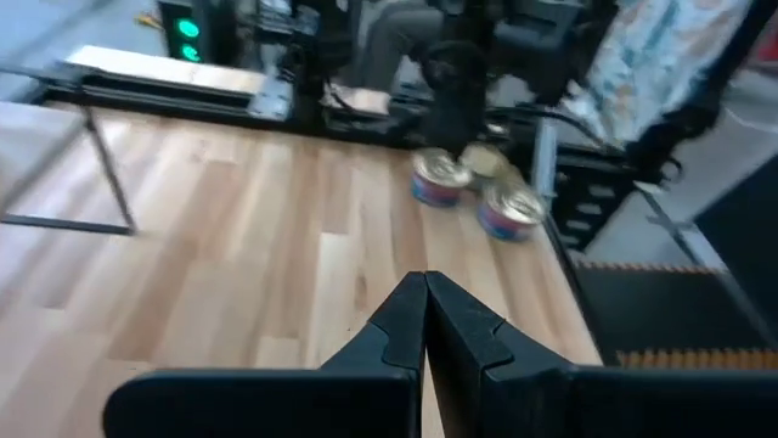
Seen from the camera, the carried tin at 441,175 lies at a depth of 21.5 inches.
